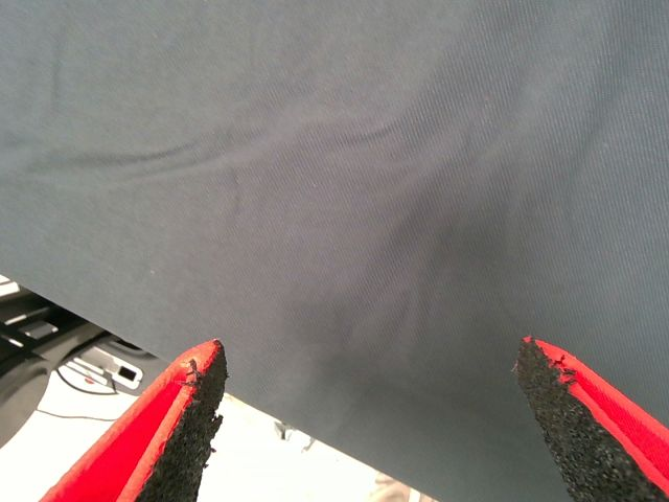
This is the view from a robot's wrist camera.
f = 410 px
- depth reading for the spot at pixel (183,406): 2.8 inches
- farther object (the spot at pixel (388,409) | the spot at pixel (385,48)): the spot at pixel (388,409)
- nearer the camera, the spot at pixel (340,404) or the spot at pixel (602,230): the spot at pixel (602,230)
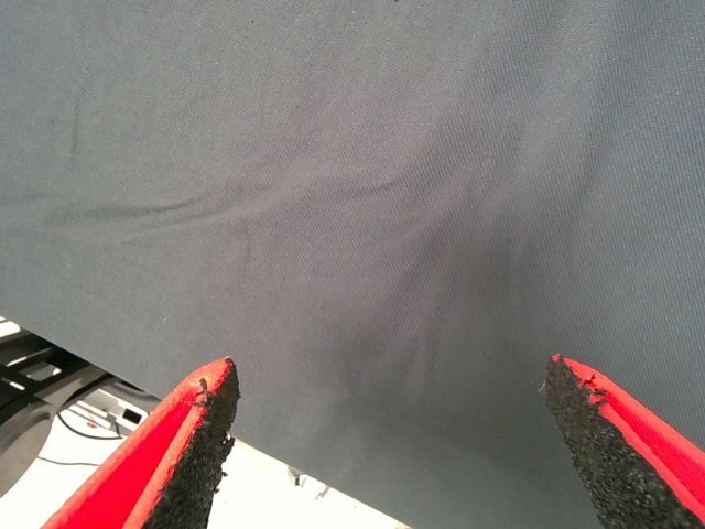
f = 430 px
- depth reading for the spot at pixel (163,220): 6.6 inches
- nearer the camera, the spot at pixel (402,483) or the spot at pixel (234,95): the spot at pixel (234,95)
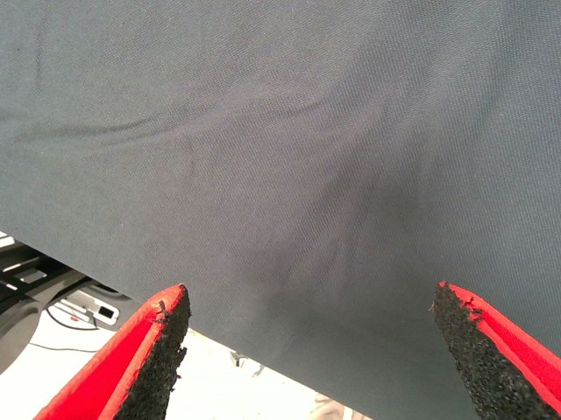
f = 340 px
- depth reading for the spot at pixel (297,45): 5.3 inches
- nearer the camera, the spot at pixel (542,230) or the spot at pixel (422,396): the spot at pixel (542,230)
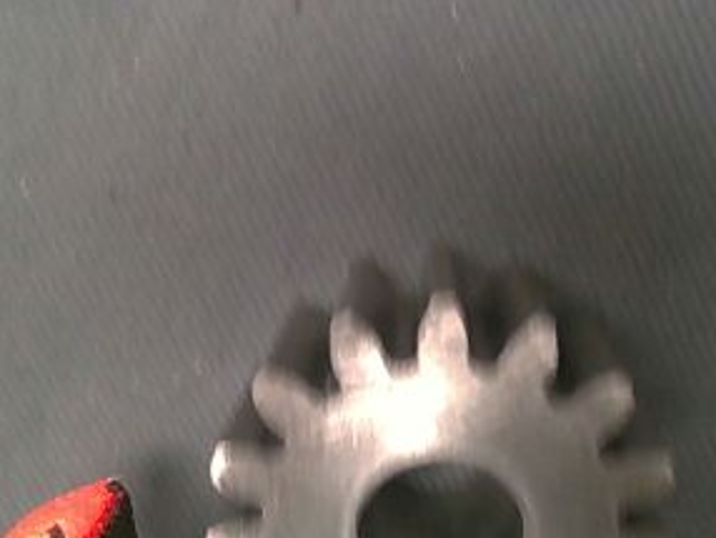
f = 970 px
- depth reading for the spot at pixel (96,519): 3.5 inches
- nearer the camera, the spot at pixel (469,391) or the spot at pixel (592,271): the spot at pixel (469,391)
